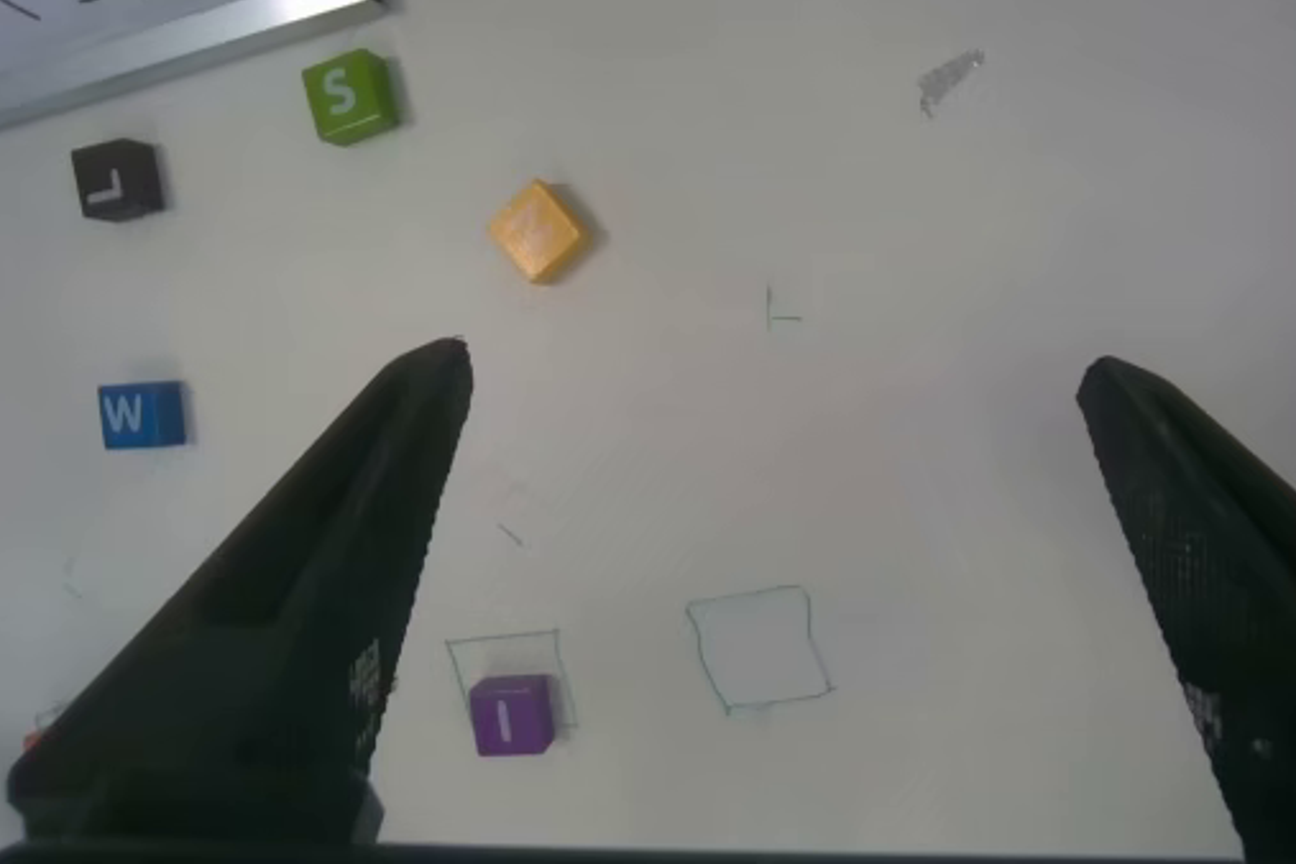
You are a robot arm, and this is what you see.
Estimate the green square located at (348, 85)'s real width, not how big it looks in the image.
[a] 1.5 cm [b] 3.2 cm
b

